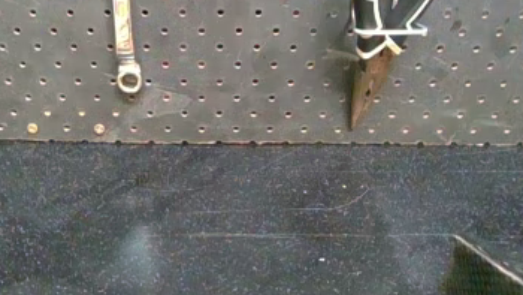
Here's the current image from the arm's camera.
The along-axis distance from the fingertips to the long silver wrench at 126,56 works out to 246 mm.
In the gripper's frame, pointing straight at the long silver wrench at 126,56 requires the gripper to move down.
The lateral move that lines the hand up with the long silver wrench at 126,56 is 67 mm to the left.
